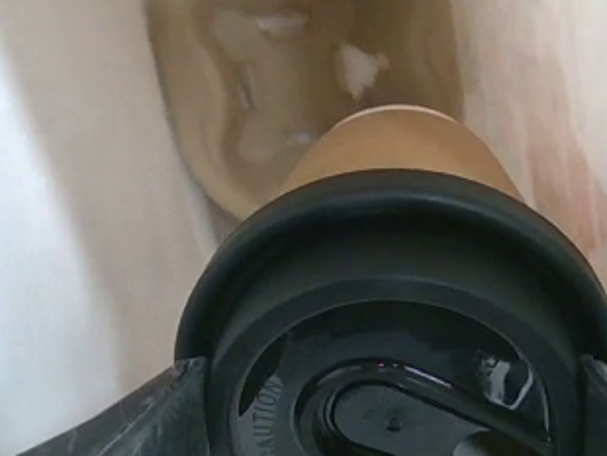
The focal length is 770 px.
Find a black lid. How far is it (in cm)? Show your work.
Location: (394, 323)
Edges: (194, 289), (579, 437)
Size in the image = sqrt((579 - 194)^2 + (437 - 289)^2) = 412 px
Real size: about 7.4 cm
Distance from the camera = focal length * real size / size in the image = 770 * 7.4 / 412 = 13.8 cm
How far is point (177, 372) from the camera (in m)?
0.13
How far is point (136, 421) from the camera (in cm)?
10.6
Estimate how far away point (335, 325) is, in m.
0.13
